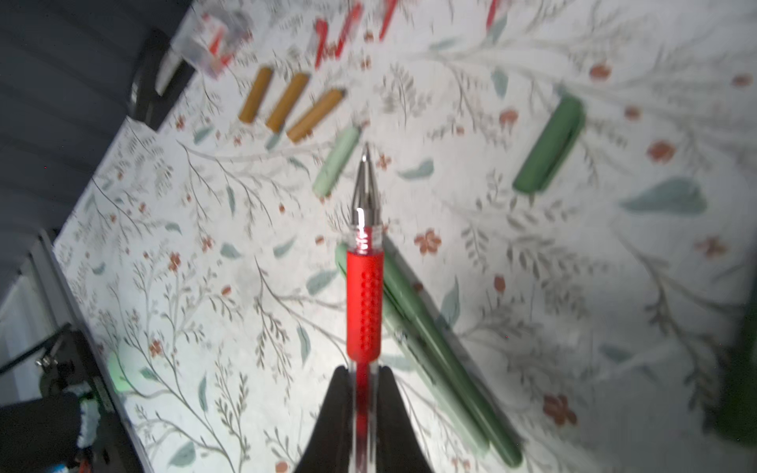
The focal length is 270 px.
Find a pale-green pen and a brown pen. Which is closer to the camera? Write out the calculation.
Pale-green pen: pixel (398, 326), depth ≈ 16.1 cm
Brown pen: pixel (332, 97), depth ≈ 22.4 cm
Depths: 16.1 < 22.4
Answer: pale-green pen
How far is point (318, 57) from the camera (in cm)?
25.5
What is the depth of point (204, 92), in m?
0.317
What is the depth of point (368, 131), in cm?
21.5
